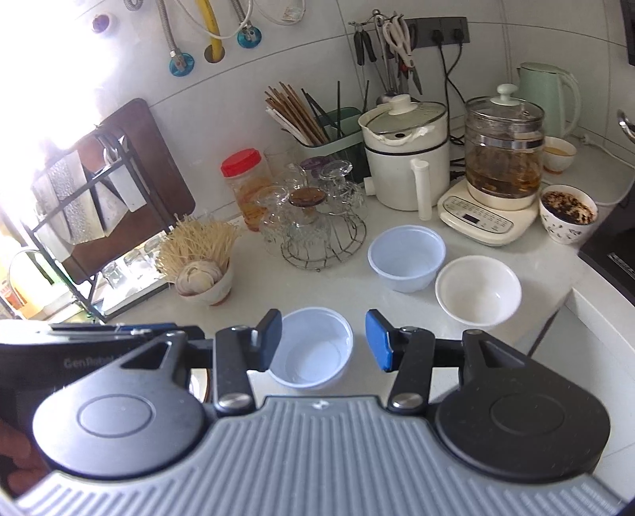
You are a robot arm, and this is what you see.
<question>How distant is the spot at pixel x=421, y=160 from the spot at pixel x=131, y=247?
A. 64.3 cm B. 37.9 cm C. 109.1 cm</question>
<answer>A.</answer>
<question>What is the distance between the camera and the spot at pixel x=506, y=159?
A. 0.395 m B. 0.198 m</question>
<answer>A.</answer>
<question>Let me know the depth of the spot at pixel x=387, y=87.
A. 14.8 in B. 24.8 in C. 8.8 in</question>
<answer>B.</answer>
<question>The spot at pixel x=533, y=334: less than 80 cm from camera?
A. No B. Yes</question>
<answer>B.</answer>
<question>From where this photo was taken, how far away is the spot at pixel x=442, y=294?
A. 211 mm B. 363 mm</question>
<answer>B.</answer>
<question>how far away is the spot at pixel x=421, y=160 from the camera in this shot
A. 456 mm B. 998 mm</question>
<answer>A.</answer>
